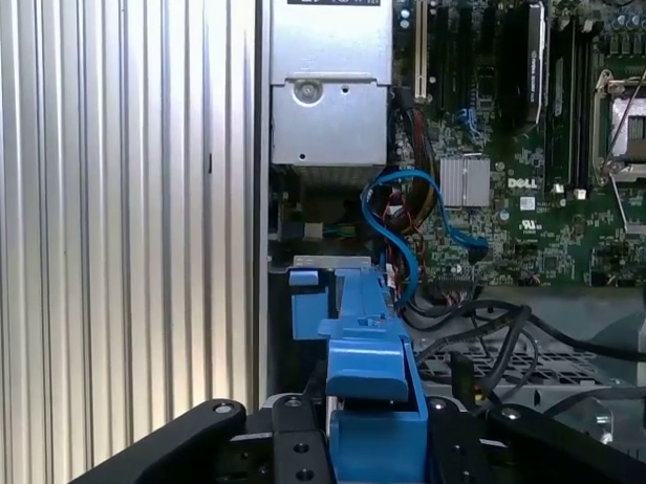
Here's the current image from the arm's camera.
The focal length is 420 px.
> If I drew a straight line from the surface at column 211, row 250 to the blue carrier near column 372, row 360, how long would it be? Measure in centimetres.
Roughly 30.3cm.
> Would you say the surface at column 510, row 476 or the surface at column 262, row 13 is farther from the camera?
The surface at column 262, row 13.
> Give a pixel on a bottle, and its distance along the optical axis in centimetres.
Can't see any bottle.
